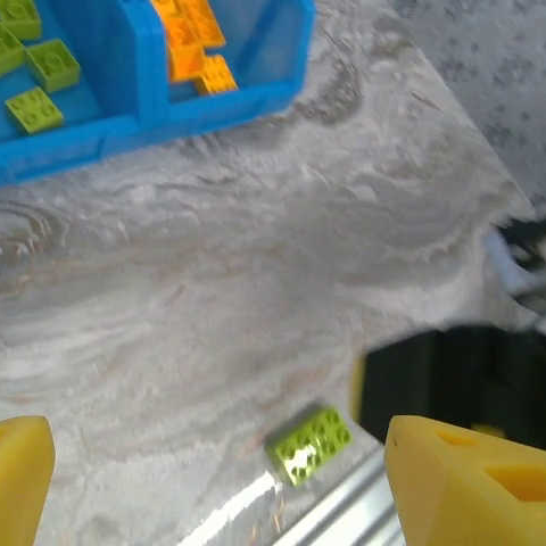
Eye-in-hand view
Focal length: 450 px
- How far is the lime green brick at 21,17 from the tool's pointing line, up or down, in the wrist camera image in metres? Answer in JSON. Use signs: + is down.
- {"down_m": -0.106}
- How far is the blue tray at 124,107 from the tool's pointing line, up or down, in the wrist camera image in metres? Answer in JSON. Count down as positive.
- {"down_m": -0.039}
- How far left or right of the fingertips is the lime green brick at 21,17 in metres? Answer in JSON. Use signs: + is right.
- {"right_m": -0.165}
